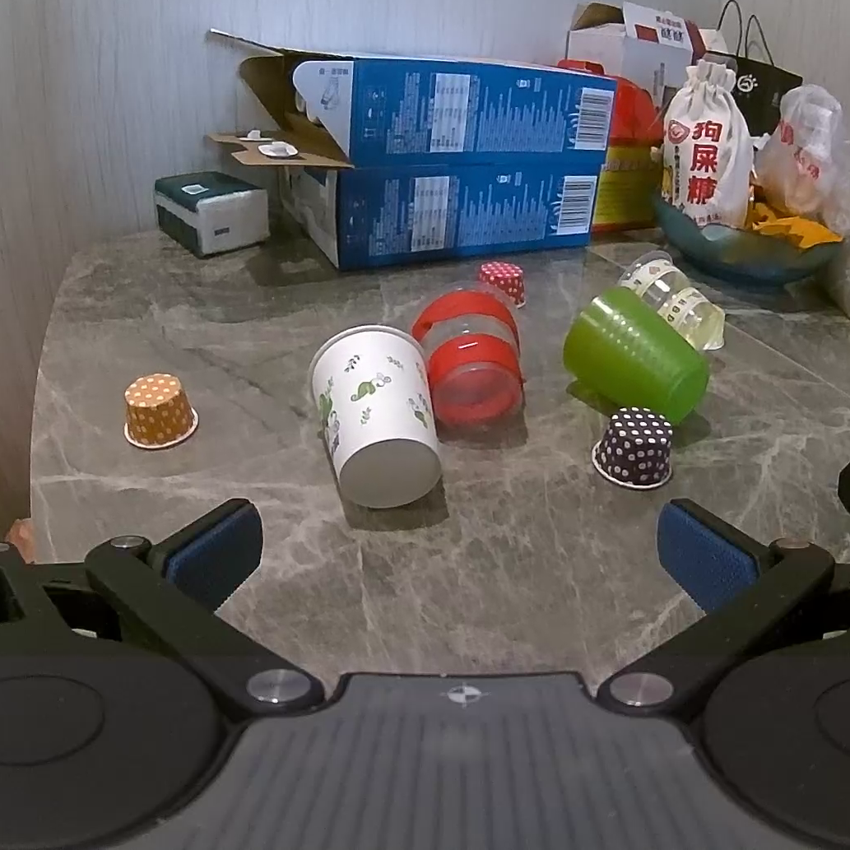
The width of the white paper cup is fifty-eight millimetres.
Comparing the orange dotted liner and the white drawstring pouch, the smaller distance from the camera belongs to the orange dotted liner.
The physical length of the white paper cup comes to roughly ninety-nine millimetres.
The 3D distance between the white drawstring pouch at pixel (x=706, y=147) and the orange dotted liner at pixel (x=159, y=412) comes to five hundred sixty-seven millimetres.
